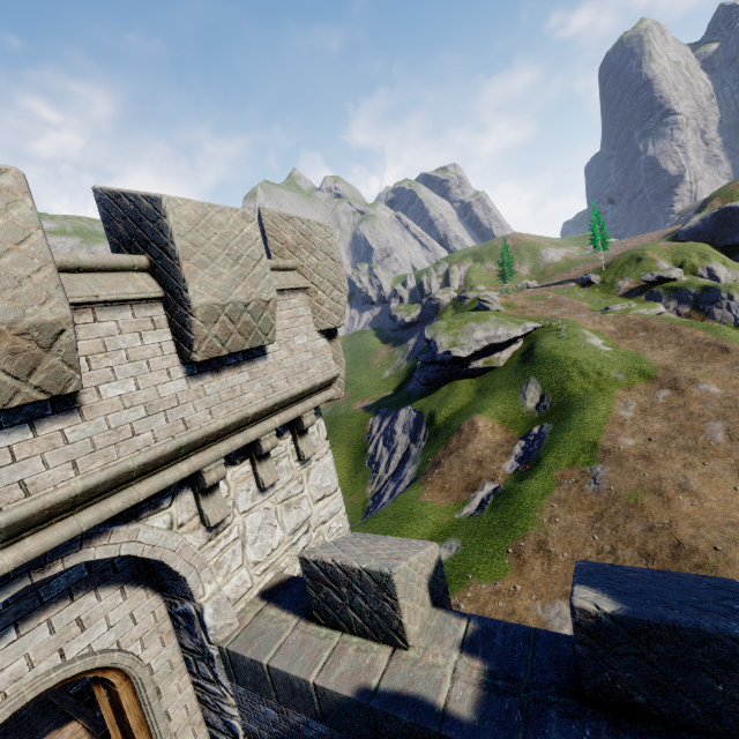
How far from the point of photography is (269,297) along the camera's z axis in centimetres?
506

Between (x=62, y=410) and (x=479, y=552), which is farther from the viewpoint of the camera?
(x=479, y=552)

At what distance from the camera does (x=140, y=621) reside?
15.7 ft

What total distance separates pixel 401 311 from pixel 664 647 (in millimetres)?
77840

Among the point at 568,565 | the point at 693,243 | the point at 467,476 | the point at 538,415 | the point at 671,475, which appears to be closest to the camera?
the point at 568,565

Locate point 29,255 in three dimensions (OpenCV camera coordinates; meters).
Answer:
(-2.63, -0.88, 2.86)

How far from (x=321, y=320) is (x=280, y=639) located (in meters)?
4.74

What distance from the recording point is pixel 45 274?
9.61 feet

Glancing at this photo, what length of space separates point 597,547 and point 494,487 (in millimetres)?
9004

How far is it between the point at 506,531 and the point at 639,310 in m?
34.5

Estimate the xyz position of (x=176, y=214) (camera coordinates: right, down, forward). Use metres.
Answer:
(-2.08, -1.67, 3.98)

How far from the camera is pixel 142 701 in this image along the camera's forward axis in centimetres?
465

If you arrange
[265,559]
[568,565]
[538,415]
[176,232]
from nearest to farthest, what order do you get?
[176,232] < [265,559] < [568,565] < [538,415]

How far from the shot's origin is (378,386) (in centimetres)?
6631

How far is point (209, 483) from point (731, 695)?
5125 mm

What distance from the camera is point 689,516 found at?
61.2 ft

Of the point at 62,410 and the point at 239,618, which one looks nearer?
the point at 62,410

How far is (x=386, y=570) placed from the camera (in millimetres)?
3961

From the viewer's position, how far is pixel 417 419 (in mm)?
44469

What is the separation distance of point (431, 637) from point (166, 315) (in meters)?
4.75

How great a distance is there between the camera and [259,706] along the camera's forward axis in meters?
4.60

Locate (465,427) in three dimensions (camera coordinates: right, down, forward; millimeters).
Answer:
(9451, 5716, 36219)

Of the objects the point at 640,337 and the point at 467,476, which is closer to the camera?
the point at 467,476
